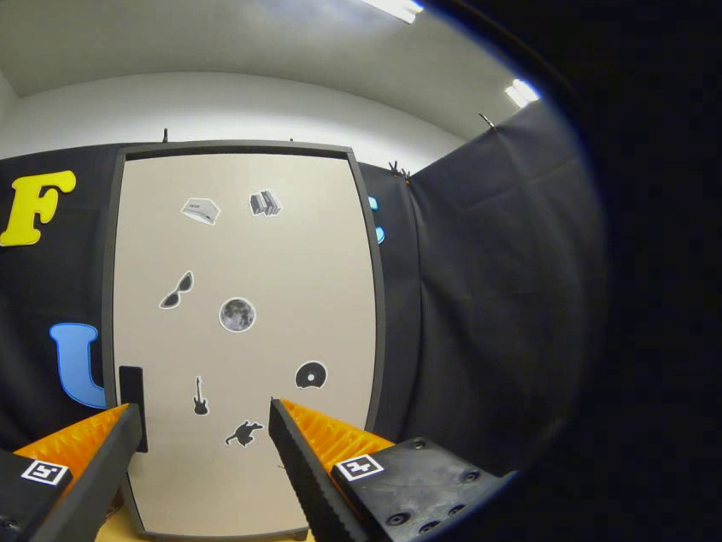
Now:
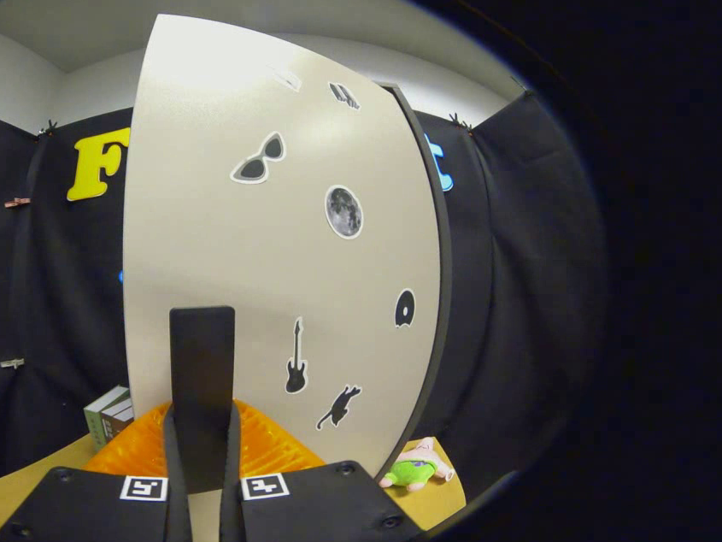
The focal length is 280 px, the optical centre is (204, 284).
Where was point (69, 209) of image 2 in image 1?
[0, 253]
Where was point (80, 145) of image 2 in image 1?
[18, 184]
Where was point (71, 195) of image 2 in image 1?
[3, 239]
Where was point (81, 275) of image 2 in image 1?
[8, 324]
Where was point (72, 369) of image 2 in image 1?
[5, 419]
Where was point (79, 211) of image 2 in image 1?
[11, 257]
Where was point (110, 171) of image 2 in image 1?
[45, 218]
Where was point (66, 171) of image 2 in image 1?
[0, 211]
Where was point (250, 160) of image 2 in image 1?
[187, 278]
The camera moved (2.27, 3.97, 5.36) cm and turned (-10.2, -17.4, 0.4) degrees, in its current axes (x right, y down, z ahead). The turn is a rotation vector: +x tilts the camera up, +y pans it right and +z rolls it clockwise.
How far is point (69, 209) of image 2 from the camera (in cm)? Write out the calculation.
Same point in image 1: (0, 253)
Lens distortion: too large to triangulate
Estimated depth ≈ 89.1 cm
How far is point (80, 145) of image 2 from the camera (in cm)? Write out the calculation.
Same point in image 1: (18, 184)
Lens distortion: too large to triangulate
Estimated depth ≈ 86.9 cm
